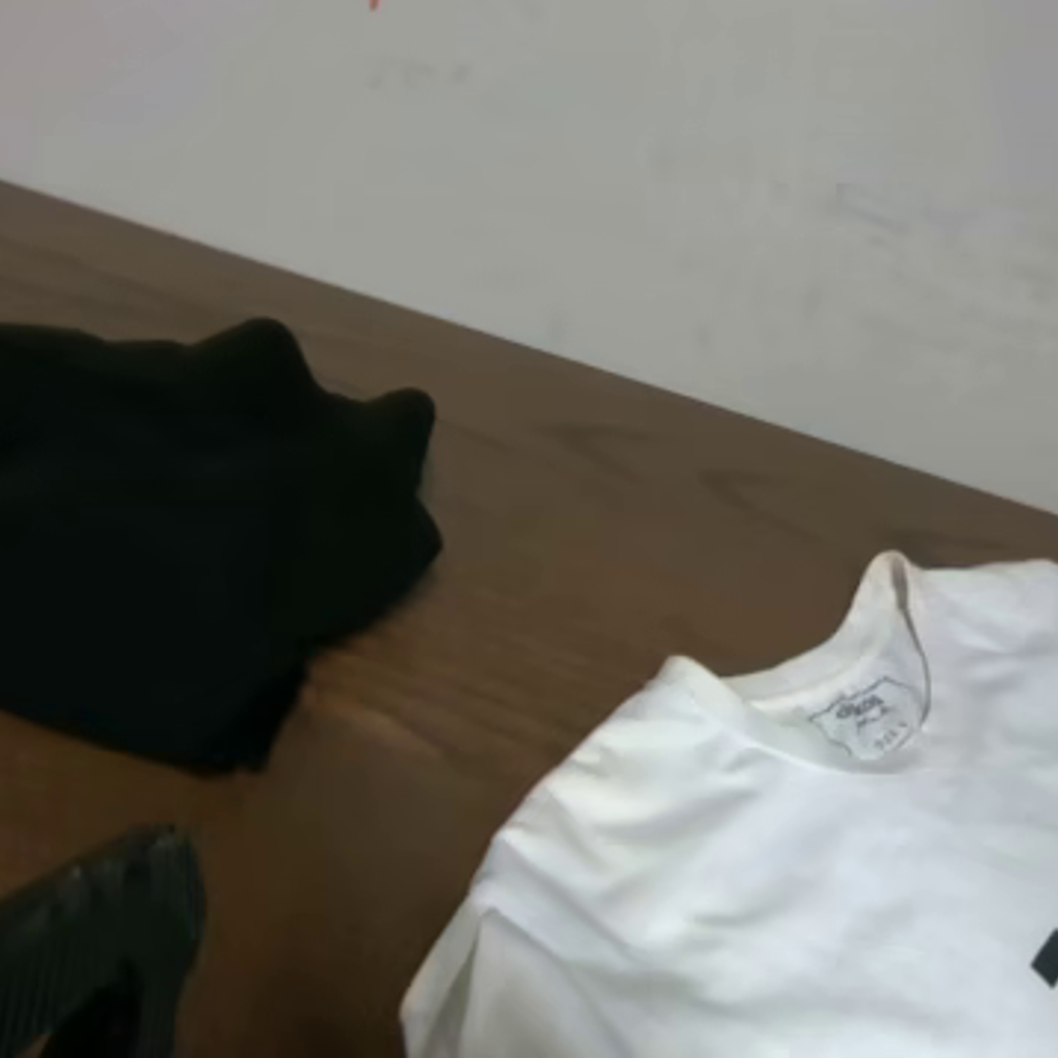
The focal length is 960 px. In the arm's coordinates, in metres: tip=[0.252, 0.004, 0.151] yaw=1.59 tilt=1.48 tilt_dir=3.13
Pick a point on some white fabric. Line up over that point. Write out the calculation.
White fabric: at (787, 876)
Where the gripper would land: below the picture
Error right in the picture ≈ 0.097 m
Error up in the picture ≈ 0.138 m
Picture right, in the arm's axes = (cos(yaw), sin(yaw)) = (cos(1.59), sin(1.59)) = (-0.019, 1.000)
Picture up, in the arm's axes = (-sin(yaw), cos(yaw)) = (-1.000, -0.019)
Move = error right × picture right + error up × picture up = 0.097 × (-0.019, 1.000) + 0.138 × (-1.000, -0.019) = (-0.140, 0.094) m
Goal = tip + move = (0.252, 0.004) + (-0.140, 0.094) = (0.112, 0.098) m
Distance to move = √((-0.140)² + 0.094²) = 0.169 m
Already lined up (within 0.02 m)? 0.169 ≥ 0.02, so no
